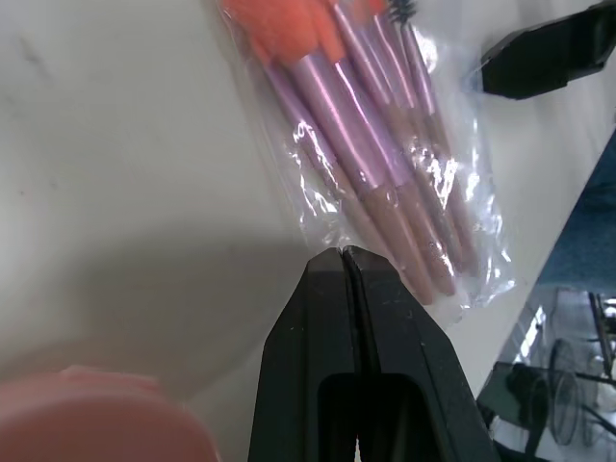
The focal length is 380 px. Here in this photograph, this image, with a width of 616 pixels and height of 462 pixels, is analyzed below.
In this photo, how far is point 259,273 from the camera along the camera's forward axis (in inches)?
3.82

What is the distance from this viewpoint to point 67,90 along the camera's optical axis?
73 millimetres

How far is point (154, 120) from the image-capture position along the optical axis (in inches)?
3.27

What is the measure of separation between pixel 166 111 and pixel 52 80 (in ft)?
0.071

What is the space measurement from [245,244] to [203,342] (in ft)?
0.082

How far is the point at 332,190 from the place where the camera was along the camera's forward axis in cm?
10.6

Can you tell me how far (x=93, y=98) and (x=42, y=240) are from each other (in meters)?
0.030

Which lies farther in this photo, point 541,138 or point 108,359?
point 541,138

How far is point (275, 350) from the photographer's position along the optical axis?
6.3 centimetres

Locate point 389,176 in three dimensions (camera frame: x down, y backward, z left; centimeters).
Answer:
(-1.6, -11.7, -2.6)

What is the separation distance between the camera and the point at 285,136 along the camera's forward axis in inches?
3.84

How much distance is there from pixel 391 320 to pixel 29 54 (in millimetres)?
82

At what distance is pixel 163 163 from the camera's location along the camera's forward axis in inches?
3.29

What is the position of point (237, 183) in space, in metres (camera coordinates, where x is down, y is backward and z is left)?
(-0.011, -0.094, 0.017)

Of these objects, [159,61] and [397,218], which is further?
[397,218]

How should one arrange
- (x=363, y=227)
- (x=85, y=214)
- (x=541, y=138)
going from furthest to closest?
(x=541, y=138) → (x=363, y=227) → (x=85, y=214)

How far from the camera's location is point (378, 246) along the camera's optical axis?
118 millimetres

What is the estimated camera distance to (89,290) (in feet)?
0.241

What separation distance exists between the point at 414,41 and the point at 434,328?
106mm

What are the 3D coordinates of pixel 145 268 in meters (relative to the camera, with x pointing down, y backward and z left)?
(0.008, -0.080, 0.034)

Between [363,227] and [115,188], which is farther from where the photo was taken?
[363,227]

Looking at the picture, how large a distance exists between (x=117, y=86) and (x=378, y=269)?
6.7 cm

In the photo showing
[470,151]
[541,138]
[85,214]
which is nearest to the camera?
[85,214]
